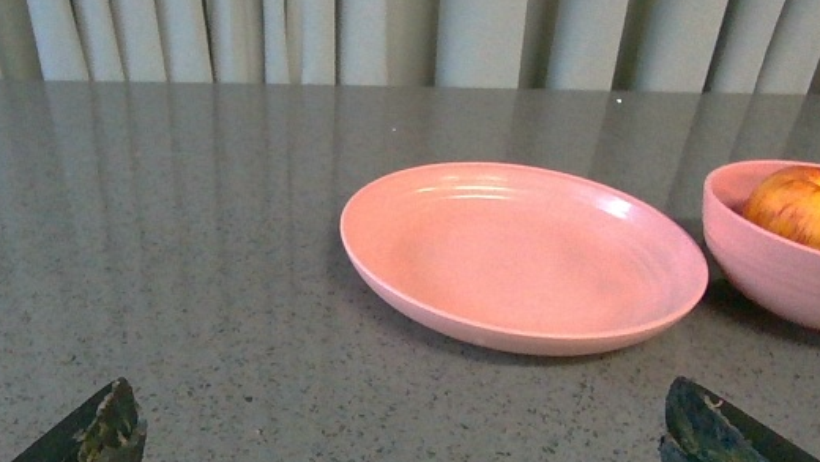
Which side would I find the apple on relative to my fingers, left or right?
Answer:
Right, that's it.
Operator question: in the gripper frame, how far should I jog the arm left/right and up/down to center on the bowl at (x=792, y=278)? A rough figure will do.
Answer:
Aligning the claw with the bowl at (x=792, y=278) in the gripper frame takes 20 cm right and 8 cm down.
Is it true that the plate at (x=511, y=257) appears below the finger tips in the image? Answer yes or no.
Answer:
No.
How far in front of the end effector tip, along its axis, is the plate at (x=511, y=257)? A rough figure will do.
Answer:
Estimated 24 cm.
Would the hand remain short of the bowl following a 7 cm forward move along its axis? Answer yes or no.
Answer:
Yes
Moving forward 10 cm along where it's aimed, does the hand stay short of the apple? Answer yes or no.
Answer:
Yes
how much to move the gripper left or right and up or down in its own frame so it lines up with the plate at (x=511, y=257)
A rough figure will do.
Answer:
Move the gripper 10 cm right and 12 cm down.
